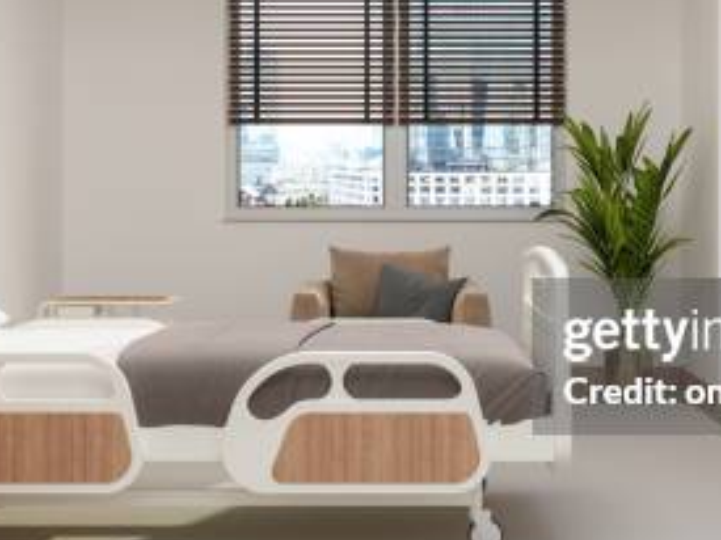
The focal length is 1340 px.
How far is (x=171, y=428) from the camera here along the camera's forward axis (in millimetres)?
4193

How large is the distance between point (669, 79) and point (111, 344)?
4.38 m

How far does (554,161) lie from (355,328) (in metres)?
3.23

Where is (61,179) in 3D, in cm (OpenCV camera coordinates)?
(-174, -53, 782)

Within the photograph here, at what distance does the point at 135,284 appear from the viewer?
7.87 metres

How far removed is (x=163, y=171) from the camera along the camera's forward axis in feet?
25.7

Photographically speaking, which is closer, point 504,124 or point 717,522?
point 717,522

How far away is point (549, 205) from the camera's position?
7.83 metres

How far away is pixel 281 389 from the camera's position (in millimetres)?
4197

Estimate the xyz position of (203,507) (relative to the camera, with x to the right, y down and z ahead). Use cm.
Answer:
(-58, 88, 505)

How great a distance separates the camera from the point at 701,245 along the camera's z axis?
7.30 metres

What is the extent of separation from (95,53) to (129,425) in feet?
13.5

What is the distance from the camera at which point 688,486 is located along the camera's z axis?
532 centimetres

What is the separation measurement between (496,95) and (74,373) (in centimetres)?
417

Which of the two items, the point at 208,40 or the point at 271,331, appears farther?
the point at 208,40

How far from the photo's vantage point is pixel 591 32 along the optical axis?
7713mm

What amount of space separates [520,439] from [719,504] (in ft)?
4.02

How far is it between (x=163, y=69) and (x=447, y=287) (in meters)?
2.33

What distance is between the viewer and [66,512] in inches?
194

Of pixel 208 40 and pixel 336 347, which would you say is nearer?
pixel 336 347

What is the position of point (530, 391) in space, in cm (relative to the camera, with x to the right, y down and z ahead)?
(53, 38, 418)
